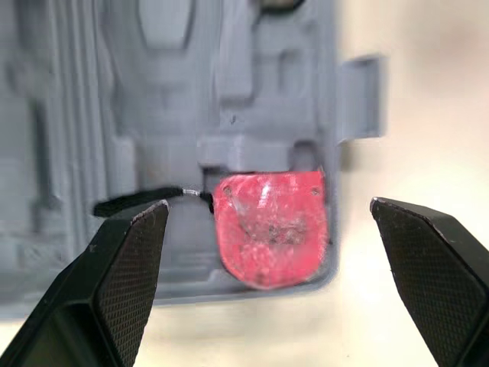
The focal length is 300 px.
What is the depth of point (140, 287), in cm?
7.5
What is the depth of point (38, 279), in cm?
14.9
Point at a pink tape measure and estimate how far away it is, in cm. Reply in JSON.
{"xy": [270, 225], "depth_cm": 15.2}
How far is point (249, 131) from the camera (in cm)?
15.8
